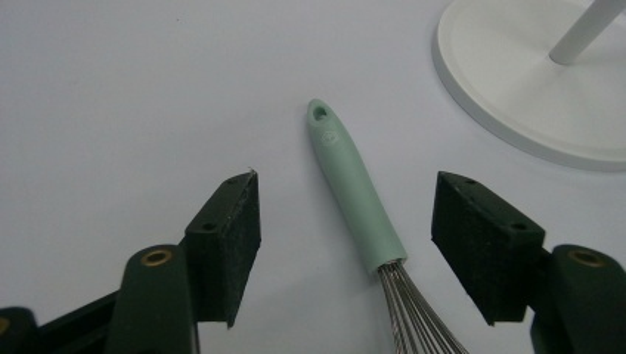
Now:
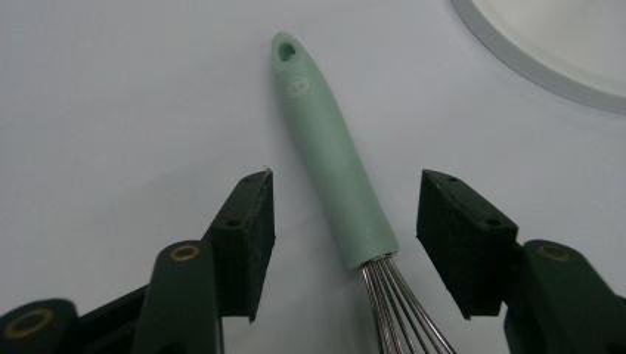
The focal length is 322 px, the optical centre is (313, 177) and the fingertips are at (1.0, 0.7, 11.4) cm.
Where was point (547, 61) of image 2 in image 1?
[515, 127]
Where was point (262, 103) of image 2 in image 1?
[298, 150]
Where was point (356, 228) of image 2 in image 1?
[374, 238]
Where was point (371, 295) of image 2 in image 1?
[387, 298]
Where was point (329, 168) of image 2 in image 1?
[352, 196]
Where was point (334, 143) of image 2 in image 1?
[357, 178]
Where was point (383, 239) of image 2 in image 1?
[394, 246]
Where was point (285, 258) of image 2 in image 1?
[316, 269]
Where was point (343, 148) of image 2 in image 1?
[363, 181]
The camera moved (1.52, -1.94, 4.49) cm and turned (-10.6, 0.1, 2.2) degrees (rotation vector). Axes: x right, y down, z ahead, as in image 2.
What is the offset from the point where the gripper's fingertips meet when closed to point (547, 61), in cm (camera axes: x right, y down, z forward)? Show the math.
In image 1: (515, 127)
Lens distortion: small
Corrected for the turn = (515, 127) rotated by (10.6, -0.1, -2.2) degrees = (521, 55)
Parallax in x = 521 - 547 = -26 px
Pixels from centre = 521 - 313 = 208 px
Depth = (focal length × move right - pixels from centre × move ahead) / parallax = (322 × 1.52 - 208 × 4.49) / (-26) = (489.44 - 933.92) / (-26) = -444.48 / (-26) = 17.1 cm
Right of the camera ≈ 12.6 cm
Down from the camera ≈ -6.3 cm
Offset = (right, down, depth) - fingertips = (12.6, -6.3, 17.1) - (1.0, 0.7, 11.4) = (11.6, -7.0, 5.7) cm
If I closed now, would that point be between the fingertips? no
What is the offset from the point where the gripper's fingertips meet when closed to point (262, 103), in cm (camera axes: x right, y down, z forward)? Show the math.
In image 1: (298, 150)
Lens distortion: small
Corrected for the turn = (298, 150) rotated by (10.6, -0.1, -2.2) degrees = (295, 89)
Parallax in x = 295 - 262 = 33 px
Pixels from centre = 295 - 313 = -18 px
Depth = (focal length × move right - pixels from centre × move ahead) / parallax = (322 × 1.52 - (-18) × 4.49) / 33 = (489.44 - (-80.82)) / 33 = 570.26 / 33 = 17.3 cm
Right of the camera = (x - centre x) × depth / focal length = (262 - 313) × 17.3 / 322 = -2.7 cm
Down from the camera = (y - centre y) × depth / focal length = (103 - 177) × 17.3 / 322 = -4.0 cm
Offset = (right, down, depth) - fingertips = (-2.7, -4.0, 17.3) - (1.0, 0.7, 11.4) = (-3.7, -4.7, 5.9) cm
If I closed now, would that point be between the fingertips? no
